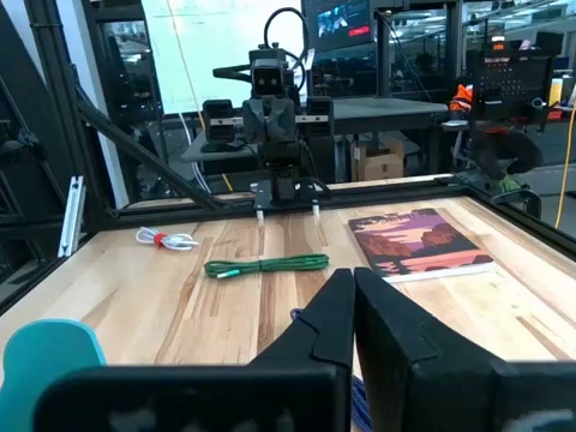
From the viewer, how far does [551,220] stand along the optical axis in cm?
263.7

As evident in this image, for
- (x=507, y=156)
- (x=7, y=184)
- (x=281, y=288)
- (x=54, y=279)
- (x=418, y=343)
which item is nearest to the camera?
(x=418, y=343)

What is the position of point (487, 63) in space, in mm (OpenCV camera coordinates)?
(1134, -868, 2105)

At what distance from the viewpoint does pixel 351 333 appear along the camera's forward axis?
68 mm

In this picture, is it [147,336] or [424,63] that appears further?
[424,63]

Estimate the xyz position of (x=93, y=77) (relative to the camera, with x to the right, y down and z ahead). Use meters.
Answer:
(-1.524, -1.089, 3.166)

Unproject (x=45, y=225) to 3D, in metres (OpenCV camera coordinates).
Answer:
(-0.453, 0.017, 0.761)

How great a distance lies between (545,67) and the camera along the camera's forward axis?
7.003 ft

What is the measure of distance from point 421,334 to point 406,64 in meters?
3.712

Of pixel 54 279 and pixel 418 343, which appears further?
pixel 54 279

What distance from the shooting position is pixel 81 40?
306.5 cm

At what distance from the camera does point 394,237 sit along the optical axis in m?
0.583

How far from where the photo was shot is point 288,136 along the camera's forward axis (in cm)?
54.7

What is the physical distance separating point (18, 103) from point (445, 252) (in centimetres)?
297.1

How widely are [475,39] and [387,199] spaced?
11.230 ft

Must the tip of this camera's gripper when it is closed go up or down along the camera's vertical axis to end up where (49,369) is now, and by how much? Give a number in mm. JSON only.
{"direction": "down", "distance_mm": 74}

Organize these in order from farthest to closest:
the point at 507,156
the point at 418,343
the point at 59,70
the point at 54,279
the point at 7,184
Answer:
the point at 507,156 > the point at 7,184 > the point at 59,70 > the point at 54,279 > the point at 418,343

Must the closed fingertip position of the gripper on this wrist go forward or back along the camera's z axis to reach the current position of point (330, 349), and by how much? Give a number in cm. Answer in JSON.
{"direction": "back", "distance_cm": 4.7}

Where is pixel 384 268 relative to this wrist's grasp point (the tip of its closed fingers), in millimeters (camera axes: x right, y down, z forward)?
(107, 50, 390)

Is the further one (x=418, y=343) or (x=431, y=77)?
(x=431, y=77)

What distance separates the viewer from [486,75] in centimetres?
211.7

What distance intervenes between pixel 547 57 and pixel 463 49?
56.61 inches

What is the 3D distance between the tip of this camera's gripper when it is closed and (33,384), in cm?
23.6

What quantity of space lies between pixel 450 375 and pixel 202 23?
119.78 inches

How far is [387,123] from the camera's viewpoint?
1098 millimetres

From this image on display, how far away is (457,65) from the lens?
3.400 m

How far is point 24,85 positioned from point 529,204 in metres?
3.127
